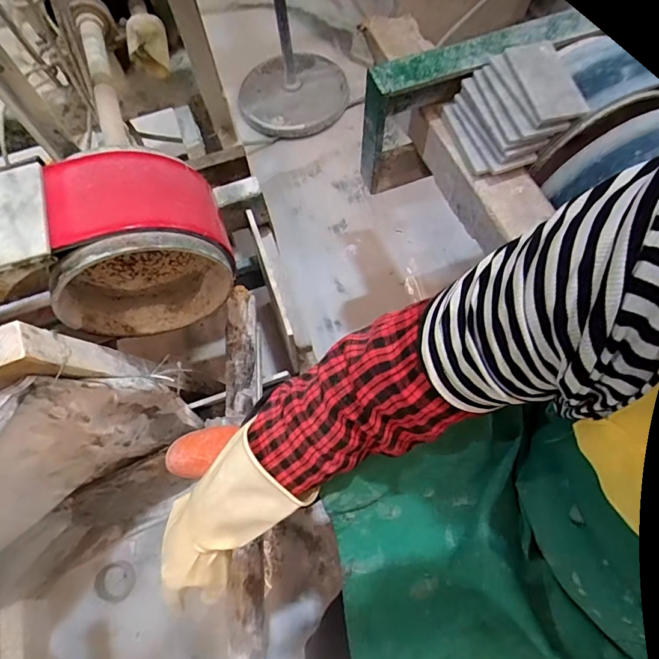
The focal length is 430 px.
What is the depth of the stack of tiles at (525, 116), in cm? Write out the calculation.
Edges: (456, 147), (569, 71)
Real size ~ 21.7 cm
Size in the image = sqrt((569 - 456)**2 + (147 - 71)**2) = 136 px
Depth = focal length * real size / size in the image = 430 * 21.7 / 136 = 68.6 cm
